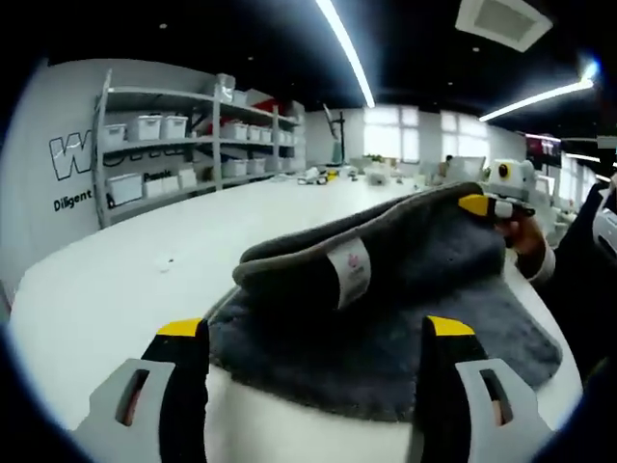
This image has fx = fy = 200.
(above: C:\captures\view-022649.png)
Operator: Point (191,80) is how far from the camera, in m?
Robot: ~2.06 meters
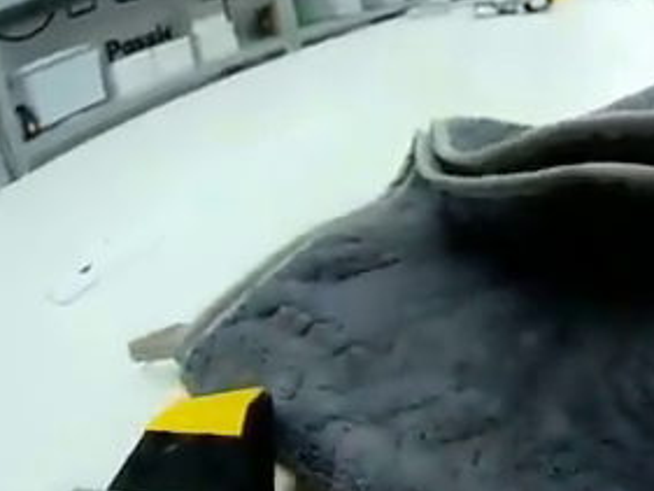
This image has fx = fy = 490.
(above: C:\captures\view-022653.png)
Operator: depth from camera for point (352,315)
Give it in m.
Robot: ~0.15 meters
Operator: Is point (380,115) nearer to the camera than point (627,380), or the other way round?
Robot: point (627,380)
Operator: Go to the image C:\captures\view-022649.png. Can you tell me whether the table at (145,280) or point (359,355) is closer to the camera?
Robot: point (359,355)
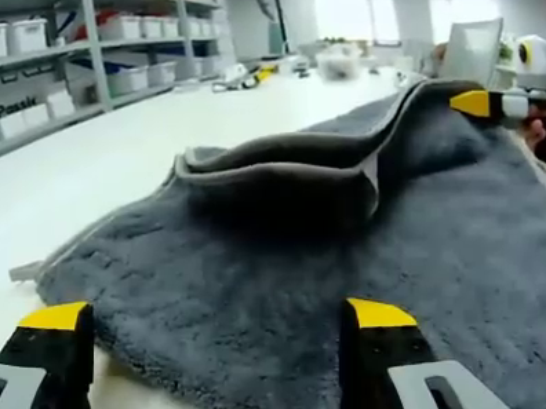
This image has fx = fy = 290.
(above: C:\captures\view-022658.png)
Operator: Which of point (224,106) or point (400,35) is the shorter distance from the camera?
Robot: point (224,106)
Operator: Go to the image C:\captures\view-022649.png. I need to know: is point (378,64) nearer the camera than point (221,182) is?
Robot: no
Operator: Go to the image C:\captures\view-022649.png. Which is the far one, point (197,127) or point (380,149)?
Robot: point (380,149)
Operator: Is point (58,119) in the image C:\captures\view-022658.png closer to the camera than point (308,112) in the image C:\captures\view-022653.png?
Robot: no
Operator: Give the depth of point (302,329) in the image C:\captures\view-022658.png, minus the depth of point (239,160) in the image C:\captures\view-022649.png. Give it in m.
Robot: -2.79 meters
